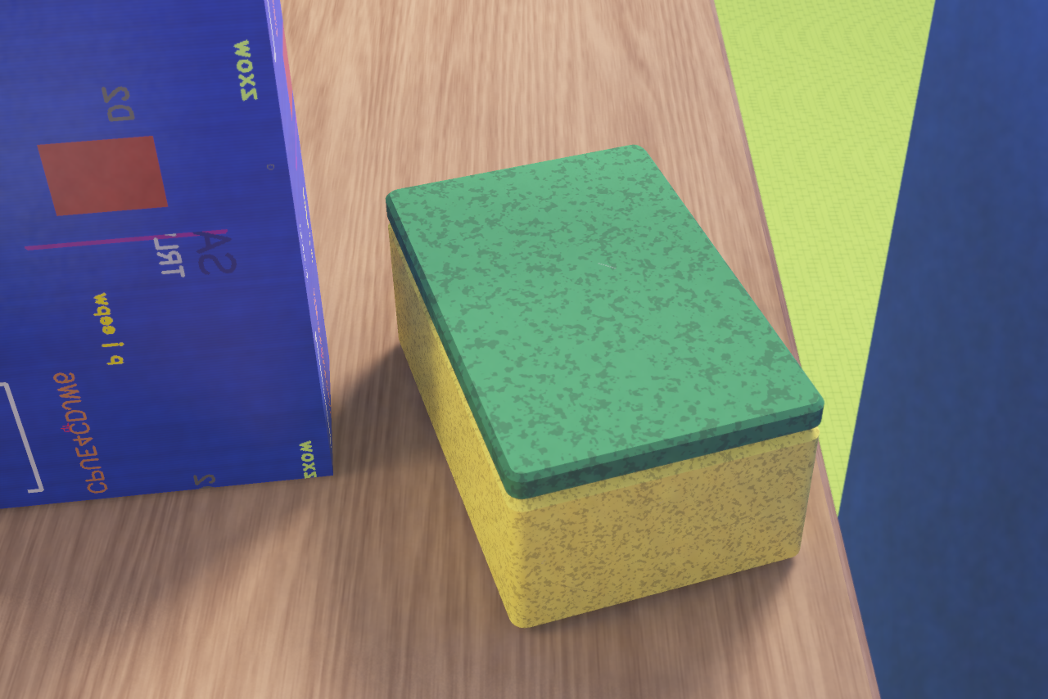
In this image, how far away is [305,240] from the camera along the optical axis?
26.8cm

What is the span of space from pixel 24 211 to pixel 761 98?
2.05m

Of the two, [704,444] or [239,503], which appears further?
[239,503]

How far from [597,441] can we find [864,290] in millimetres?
1656

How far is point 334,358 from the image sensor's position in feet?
1.03

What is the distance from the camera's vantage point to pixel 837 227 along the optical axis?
76.42 inches

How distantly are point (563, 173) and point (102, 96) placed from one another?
104mm

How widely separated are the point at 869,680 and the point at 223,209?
138 mm

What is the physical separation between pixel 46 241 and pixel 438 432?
8.7 cm

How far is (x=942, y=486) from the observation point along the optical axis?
0.85 metres

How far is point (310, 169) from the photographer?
37.3 centimetres

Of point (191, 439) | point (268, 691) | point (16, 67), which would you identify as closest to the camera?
point (16, 67)

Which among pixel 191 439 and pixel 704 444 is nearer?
pixel 704 444

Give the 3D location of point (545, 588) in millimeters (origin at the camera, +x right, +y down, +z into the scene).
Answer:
(4, 42, 250)

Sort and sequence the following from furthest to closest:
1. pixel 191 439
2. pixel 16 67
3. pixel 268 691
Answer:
1. pixel 191 439
2. pixel 268 691
3. pixel 16 67

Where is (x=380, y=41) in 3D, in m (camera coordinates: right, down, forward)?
(-0.043, -0.092, 0.425)

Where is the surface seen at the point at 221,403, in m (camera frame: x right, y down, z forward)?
(-0.057, 0.010, 0.270)

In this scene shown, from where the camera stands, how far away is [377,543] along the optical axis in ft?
0.90

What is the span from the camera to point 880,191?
78.88 inches

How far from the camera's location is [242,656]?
25.4 cm

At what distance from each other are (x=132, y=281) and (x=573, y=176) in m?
0.10

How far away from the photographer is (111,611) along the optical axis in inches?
10.31
